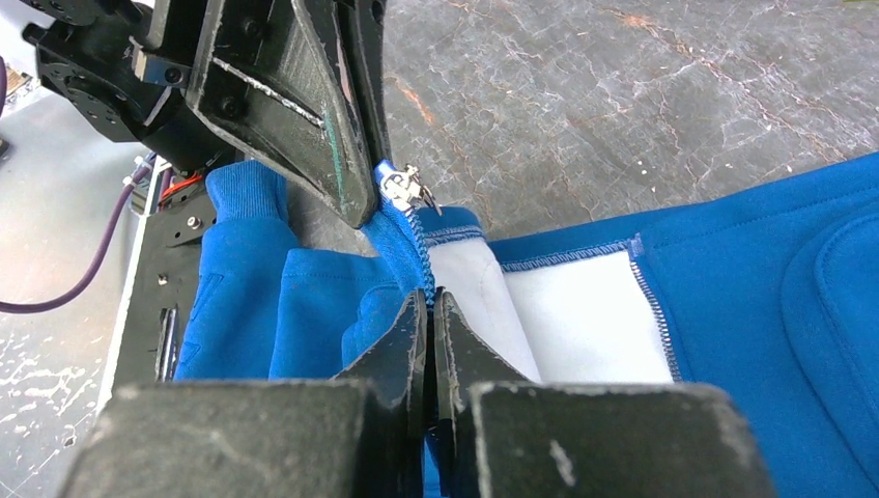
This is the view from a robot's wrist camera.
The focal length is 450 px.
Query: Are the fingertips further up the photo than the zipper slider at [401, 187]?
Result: no
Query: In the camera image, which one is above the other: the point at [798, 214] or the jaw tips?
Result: the point at [798, 214]
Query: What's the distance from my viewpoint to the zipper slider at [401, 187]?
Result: 147 millimeters
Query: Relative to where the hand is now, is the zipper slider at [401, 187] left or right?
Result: left
